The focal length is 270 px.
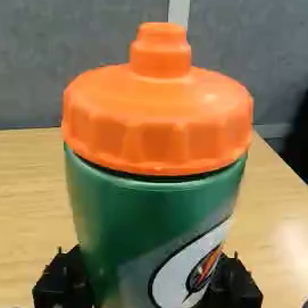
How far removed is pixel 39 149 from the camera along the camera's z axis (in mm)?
530

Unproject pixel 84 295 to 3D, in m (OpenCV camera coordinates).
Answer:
(-0.034, 0.069, 0.123)

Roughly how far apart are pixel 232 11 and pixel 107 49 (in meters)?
0.26

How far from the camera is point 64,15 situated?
1.765 ft

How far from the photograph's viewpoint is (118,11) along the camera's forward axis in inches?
21.82

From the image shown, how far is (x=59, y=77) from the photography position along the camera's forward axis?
58.7cm

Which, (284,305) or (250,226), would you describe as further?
(250,226)

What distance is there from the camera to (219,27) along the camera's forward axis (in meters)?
0.60

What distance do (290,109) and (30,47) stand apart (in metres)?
0.63

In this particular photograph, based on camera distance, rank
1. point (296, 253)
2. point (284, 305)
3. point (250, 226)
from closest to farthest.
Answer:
1. point (284, 305)
2. point (296, 253)
3. point (250, 226)

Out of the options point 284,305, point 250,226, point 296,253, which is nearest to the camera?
point 284,305

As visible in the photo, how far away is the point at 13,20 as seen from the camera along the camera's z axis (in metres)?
0.53

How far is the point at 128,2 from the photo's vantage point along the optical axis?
0.55 m

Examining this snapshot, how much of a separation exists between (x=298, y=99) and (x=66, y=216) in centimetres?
64.5

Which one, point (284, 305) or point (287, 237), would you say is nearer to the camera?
point (284, 305)

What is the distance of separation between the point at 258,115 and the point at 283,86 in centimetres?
8.4

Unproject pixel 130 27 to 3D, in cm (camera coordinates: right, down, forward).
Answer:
(-4.7, -24.1, 57.0)

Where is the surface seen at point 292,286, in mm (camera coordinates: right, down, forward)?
(164, 157, 304)

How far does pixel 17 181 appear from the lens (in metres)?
0.45

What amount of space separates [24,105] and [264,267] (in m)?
0.56

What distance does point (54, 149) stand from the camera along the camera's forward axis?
53.3cm

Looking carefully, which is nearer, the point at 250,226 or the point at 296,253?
the point at 296,253

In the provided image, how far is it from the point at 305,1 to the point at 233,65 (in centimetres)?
17.7
